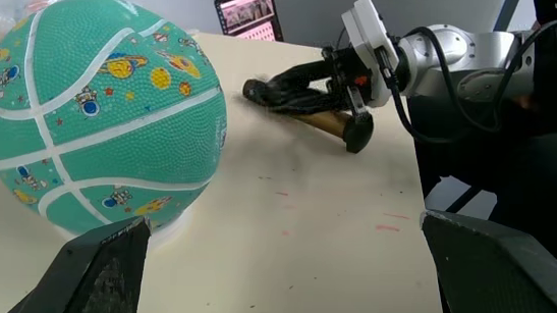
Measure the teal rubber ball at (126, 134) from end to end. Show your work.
Actual size: about 15.6 cm
Edges: (3, 39), (202, 193)
Size in the image = sqrt((202 - 3)^2 + (193 - 39)^2) = 252 px
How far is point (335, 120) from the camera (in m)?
0.442
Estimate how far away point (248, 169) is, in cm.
41.0
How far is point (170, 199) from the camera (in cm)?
26.5
